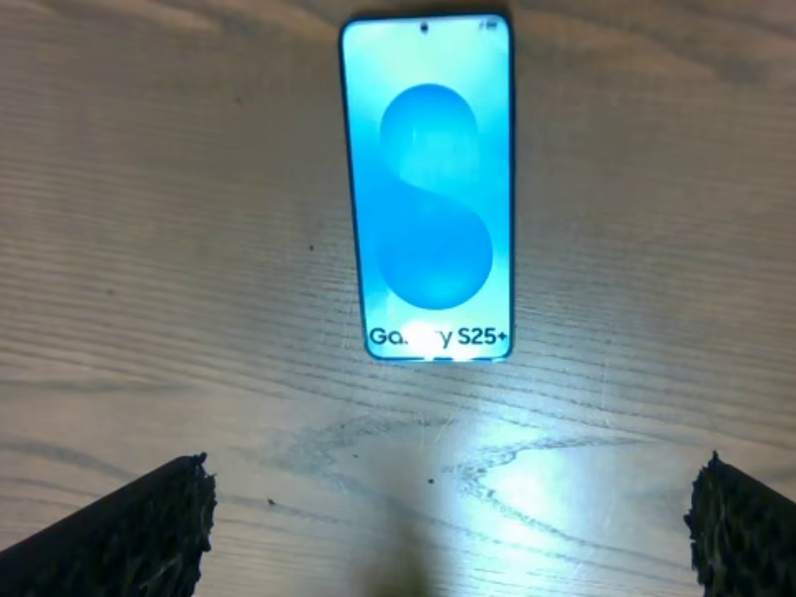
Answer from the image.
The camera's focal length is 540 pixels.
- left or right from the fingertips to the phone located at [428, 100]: Left.
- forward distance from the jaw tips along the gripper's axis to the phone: 7.0 inches.
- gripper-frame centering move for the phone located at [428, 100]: Left by 0.5 inches and up by 1.8 inches.
